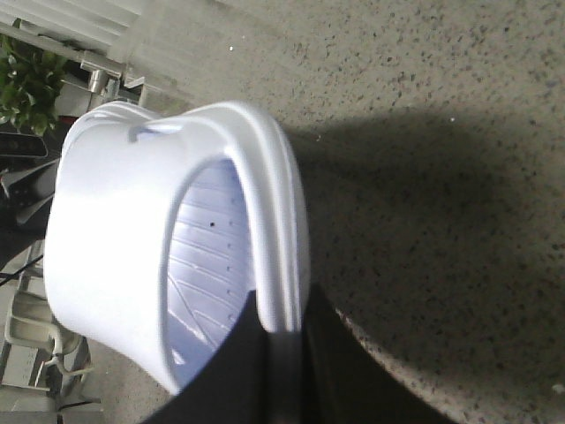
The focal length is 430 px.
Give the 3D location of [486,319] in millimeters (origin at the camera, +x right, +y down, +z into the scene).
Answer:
(70, 41, 153)

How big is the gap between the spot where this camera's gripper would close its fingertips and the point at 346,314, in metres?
0.102

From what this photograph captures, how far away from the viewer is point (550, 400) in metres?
0.130

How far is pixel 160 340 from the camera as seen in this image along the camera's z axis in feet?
0.405

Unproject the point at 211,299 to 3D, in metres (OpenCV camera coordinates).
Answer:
(-0.030, 0.039, 0.176)

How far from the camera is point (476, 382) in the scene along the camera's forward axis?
150 millimetres

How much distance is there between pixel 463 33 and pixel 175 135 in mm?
138

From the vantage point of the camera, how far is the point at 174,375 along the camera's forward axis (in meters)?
0.126

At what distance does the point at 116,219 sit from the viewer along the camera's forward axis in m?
0.138

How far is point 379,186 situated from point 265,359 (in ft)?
0.477

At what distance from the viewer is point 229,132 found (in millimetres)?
114

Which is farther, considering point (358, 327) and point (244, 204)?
point (358, 327)

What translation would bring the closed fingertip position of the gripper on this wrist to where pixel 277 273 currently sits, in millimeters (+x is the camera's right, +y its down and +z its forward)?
(-2, -17, -24)

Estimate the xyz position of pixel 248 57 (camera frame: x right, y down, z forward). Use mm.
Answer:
(-35, -134, 402)

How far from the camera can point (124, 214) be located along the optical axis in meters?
0.136

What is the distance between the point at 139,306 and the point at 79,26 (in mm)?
1406

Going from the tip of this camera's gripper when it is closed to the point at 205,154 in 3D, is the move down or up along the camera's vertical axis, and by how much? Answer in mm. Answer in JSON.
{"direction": "up", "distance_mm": 45}

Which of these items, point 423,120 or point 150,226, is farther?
point 423,120

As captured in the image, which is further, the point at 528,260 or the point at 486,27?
the point at 486,27

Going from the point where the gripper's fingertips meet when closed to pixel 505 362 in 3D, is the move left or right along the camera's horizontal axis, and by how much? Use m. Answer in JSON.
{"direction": "right", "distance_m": 0.072}

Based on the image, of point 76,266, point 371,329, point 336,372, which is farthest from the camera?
point 371,329

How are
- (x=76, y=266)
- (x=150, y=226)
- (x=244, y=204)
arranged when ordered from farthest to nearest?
(x=244, y=204)
(x=76, y=266)
(x=150, y=226)

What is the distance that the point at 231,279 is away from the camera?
0.173m

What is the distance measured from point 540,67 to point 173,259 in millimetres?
163

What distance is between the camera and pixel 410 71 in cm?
21.6

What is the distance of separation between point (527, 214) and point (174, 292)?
5.53 inches

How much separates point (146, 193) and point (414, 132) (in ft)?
0.423
